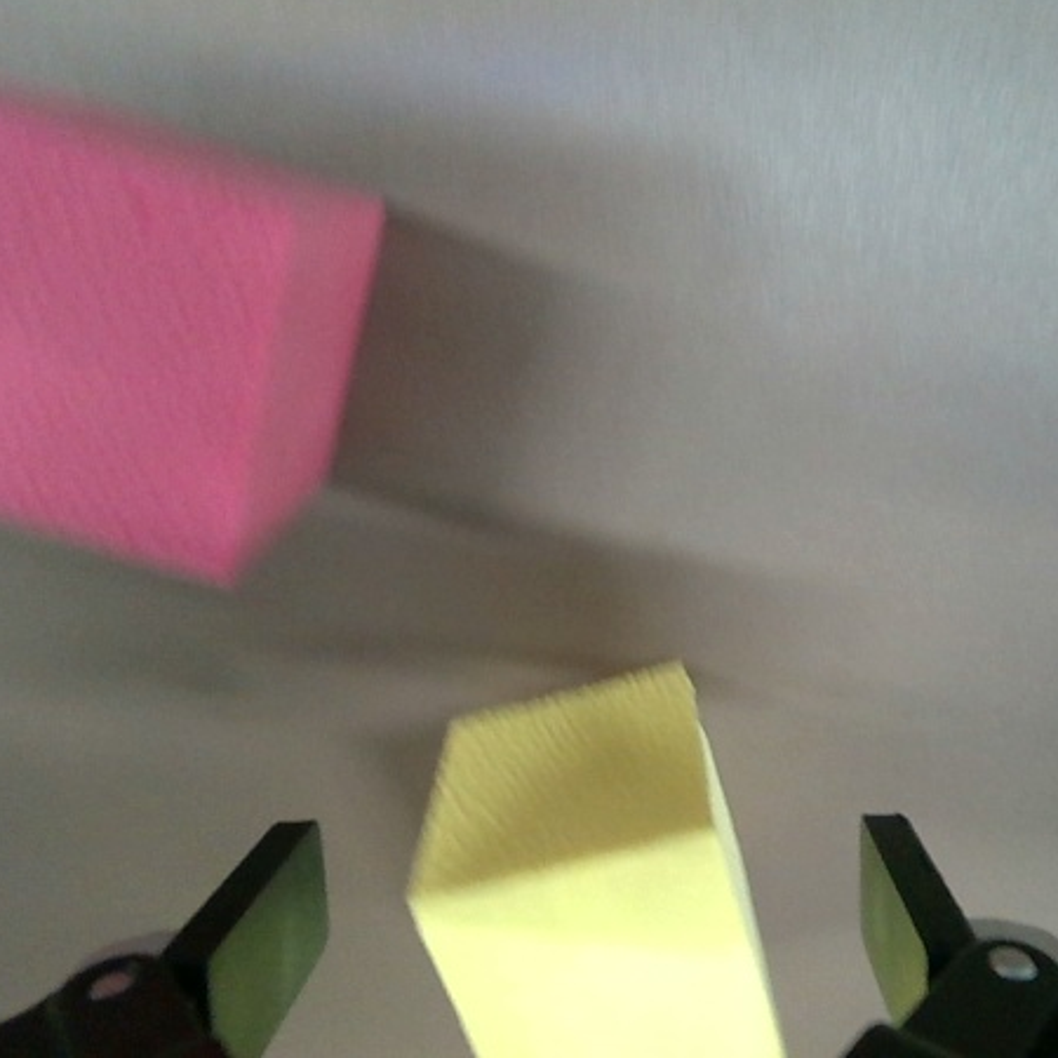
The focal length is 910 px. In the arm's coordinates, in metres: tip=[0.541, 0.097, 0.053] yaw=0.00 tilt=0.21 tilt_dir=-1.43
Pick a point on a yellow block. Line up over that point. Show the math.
Yellow block: at (579, 892)
Going straight down, the gripper lands at: (595, 818)
Gap right in the image ≈ -0.003 m
Gap up in the image ≈ -0.008 m
Image right, in the arm's axes = (cos(yaw), sin(yaw)) = (cos(0.00), sin(0.00)) = (1.000, 0.000)
Image up, in the arm's axes = (-sin(yaw), cos(yaw)) = (0.000, 1.000)
Move = gap right × image right + gap up × image up = -0.003 × (1.000, 0.000) + (-0.008) × (0.000, 1.000) = (-0.003, -0.008) m
New position = tip + move = (0.541, 0.097) + (-0.003, -0.008) = (0.538, 0.089) m
Length of the move = √((-0.003)² + (-0.008)²) = 0.009 m
Lined up to begin with (within 0.02 m)? 0.009 < 0.02, so yes
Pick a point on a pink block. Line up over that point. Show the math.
Pink block: at (128, 304)
Going straight down, the gripper lands at: (595, 818)
Gap right in the image ≈ -0.063 m
Gap up in the image ≈ 0.094 m
Image right, in the arm's axes = (cos(yaw), sin(yaw)) = (cos(0.00), sin(0.00)) = (1.000, 0.000)
Image up, in the arm's axes = (-sin(yaw), cos(yaw)) = (0.000, 1.000)
Move = gap right × image right + gap up × image up = -0.063 × (1.000, 0.000) + 0.094 × (0.000, 1.000) = (-0.063, 0.094) m
New position = tip + move = (0.541, 0.097) + (-0.063, 0.094) = (0.478, 0.191) m
Length of the move = √((-0.063)² + 0.094²) = 0.113 m
Lined up to begin with (within 0.02 m)? 0.113 ≥ 0.02, so no
